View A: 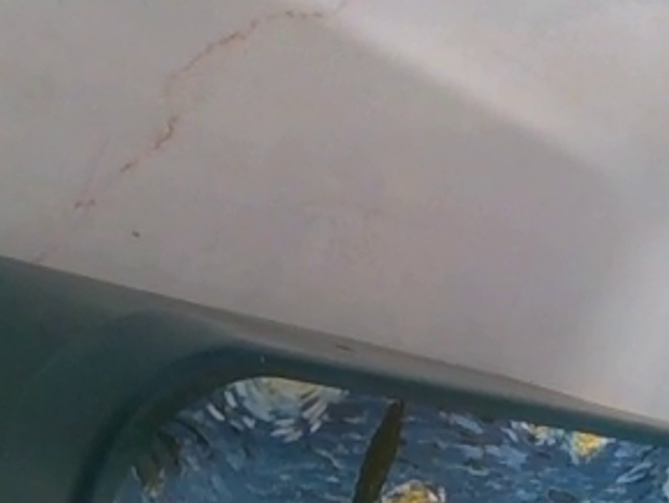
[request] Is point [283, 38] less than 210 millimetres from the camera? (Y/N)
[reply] Y
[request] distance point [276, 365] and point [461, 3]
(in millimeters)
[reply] The real-world distance between point [276, 365] and point [461, 3] is approximately 136 millimetres.
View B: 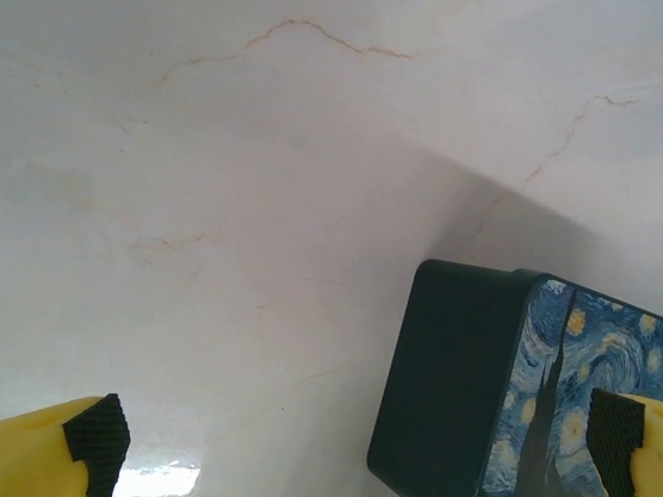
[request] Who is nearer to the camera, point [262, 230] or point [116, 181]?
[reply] Out of point [262, 230] and point [116, 181], closest to the camera is point [116, 181].
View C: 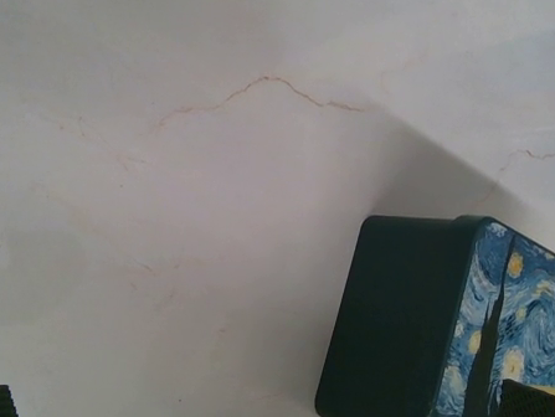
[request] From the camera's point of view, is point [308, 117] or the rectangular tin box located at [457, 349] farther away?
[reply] Of the two, the rectangular tin box located at [457, 349] and point [308, 117], the farther is point [308, 117].
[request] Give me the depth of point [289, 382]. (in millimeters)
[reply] Point [289, 382] lies at roughly 266 millimetres from the camera.
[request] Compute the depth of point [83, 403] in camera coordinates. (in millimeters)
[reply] Along the camera's viewing axis, point [83, 403] is 200 millimetres out.
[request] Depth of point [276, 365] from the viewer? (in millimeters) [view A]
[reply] Along the camera's viewing axis, point [276, 365] is 82 millimetres out.
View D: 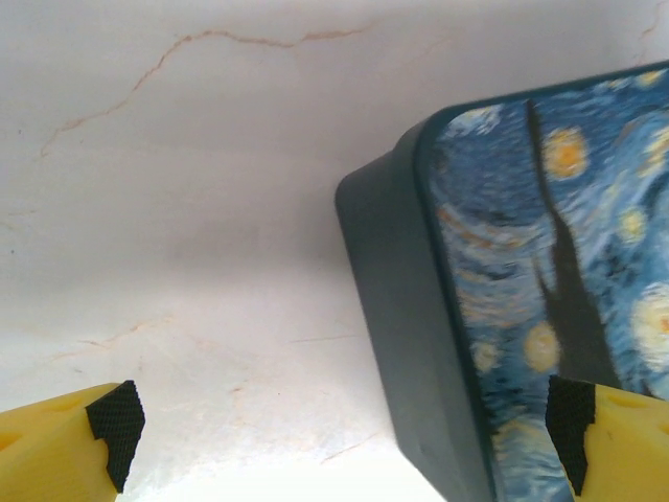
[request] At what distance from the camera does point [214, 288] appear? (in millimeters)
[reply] Point [214, 288] appears at a camera distance of 152 millimetres.
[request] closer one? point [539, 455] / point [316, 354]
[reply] Weighing point [539, 455] against point [316, 354] for camera distance, the nearer is point [539, 455].
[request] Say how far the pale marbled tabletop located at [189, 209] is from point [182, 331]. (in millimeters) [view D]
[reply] In the real scene, the pale marbled tabletop located at [189, 209] and point [182, 331] are separated by 45 millimetres, point to point.
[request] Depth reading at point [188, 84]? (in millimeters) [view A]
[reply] From where the picture was taken, point [188, 84] is about 157 millimetres away.
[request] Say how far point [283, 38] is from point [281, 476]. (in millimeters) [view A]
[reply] distance from point [283, 38] to point [281, 476] is roughly 104 millimetres
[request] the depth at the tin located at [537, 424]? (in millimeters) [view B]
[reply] The tin located at [537, 424] has a depth from the camera of 207 millimetres.
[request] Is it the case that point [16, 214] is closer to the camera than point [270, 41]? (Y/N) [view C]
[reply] Y
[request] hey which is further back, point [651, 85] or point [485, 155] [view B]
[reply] Ranking point [651, 85] and point [485, 155] by depth, the farther comes out as point [651, 85].
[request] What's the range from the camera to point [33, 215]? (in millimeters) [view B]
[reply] The range from the camera to point [33, 215] is 169 millimetres.
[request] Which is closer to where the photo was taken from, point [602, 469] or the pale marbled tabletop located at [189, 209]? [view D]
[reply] Looking at point [602, 469] and the pale marbled tabletop located at [189, 209], the camera sits closer to point [602, 469].
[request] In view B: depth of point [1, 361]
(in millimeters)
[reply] Point [1, 361] has a depth from the camera of 169 millimetres.
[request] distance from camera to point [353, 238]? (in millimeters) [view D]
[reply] Point [353, 238] has a depth from the camera of 153 millimetres.
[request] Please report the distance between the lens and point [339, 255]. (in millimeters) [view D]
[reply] Relative to the camera, point [339, 255] sits at a depth of 165 millimetres.
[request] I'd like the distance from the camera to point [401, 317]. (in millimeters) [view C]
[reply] The range from the camera to point [401, 317] is 250 millimetres.
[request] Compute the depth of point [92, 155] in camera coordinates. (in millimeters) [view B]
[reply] The camera is separated from point [92, 155] by 176 millimetres.
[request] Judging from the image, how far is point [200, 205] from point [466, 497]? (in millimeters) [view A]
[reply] Point [466, 497] lies at a distance from point [200, 205] of about 79 millimetres.
